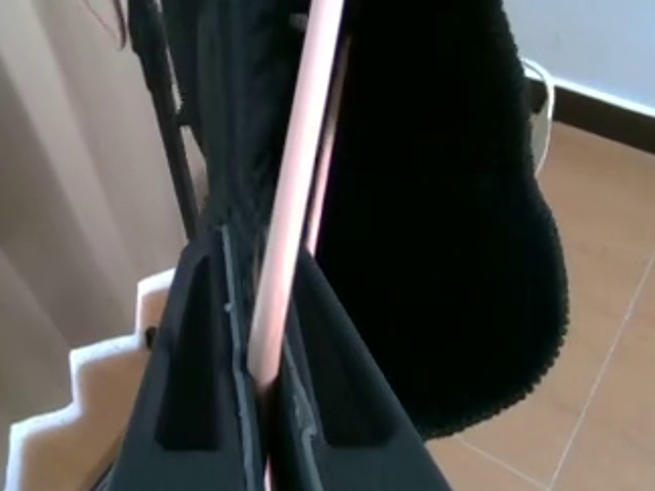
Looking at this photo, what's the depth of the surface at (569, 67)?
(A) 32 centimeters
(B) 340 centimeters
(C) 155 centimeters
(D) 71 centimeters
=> (C)
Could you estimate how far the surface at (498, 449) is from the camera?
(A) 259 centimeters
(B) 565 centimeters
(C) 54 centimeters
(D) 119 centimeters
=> (D)
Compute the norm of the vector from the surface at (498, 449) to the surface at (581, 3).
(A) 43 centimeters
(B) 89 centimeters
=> (B)
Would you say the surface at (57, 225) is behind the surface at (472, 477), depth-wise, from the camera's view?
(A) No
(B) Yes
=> (A)
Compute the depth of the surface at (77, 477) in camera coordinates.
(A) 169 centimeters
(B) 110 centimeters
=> (B)
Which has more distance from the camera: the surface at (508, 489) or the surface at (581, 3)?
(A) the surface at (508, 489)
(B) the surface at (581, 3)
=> (B)
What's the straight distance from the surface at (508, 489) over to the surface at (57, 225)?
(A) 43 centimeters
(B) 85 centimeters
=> (B)
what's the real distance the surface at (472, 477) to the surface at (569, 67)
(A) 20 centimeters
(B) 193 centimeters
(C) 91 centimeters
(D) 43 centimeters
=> (C)
